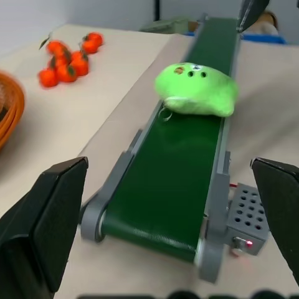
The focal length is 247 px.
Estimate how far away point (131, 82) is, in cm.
51.3
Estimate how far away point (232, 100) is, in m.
0.28
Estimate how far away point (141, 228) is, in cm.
19.5
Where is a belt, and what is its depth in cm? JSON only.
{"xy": [166, 187], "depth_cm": 22.3}
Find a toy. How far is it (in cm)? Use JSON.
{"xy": [196, 90], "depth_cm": 27.4}
